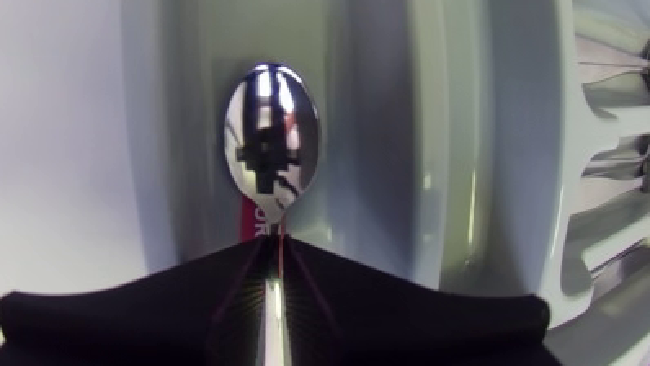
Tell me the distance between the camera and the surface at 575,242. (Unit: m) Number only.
0.148

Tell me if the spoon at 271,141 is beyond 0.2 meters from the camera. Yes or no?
No

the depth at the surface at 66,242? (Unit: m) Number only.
0.105

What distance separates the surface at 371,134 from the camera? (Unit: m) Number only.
0.101

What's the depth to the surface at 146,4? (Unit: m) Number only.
0.069

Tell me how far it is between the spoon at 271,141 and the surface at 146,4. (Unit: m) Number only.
0.050

